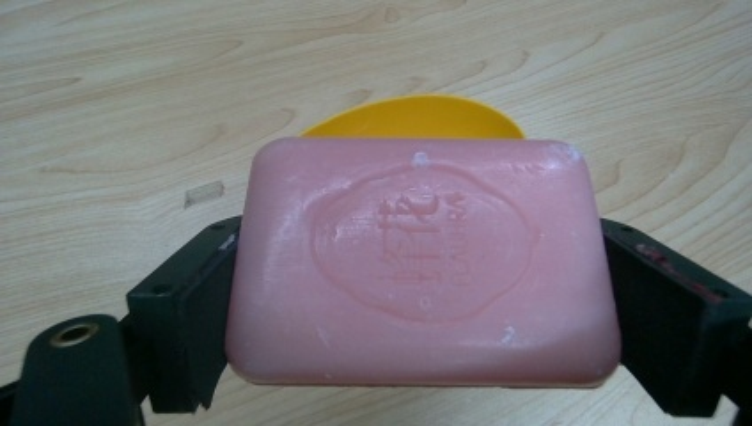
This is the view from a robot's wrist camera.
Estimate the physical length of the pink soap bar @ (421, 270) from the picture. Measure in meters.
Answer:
around 0.074 meters
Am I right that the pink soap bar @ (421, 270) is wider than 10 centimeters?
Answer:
no
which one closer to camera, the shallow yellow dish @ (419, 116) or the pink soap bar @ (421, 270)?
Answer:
the pink soap bar
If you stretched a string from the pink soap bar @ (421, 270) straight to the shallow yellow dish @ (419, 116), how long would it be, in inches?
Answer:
around 4.6 inches
